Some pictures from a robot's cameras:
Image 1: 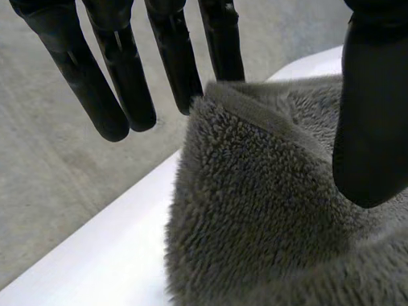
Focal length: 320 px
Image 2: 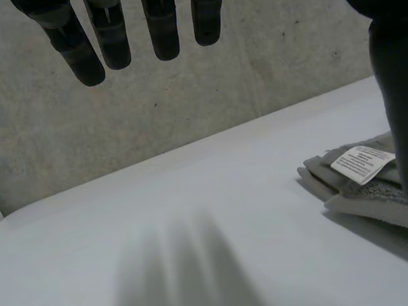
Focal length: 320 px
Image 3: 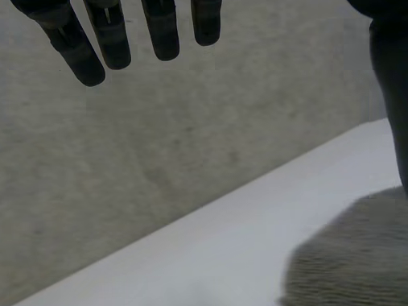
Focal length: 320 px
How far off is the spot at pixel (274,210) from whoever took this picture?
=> 513 millimeters
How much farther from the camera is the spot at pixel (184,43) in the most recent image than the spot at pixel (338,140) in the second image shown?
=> 283 millimeters
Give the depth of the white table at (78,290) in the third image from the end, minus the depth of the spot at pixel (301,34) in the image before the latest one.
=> -303 millimeters
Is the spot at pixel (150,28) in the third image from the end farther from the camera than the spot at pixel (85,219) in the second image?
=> Yes
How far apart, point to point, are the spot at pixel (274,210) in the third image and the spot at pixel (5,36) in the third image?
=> 554 millimeters
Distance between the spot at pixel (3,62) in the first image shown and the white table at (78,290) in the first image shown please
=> 388 millimeters
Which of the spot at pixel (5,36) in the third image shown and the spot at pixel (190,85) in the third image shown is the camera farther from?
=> The spot at pixel (190,85) in the third image shown
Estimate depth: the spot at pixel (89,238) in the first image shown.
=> 517 millimeters
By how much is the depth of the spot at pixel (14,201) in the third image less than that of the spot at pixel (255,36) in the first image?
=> 267 millimeters
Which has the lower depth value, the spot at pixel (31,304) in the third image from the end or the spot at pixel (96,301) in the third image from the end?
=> The spot at pixel (96,301) in the third image from the end
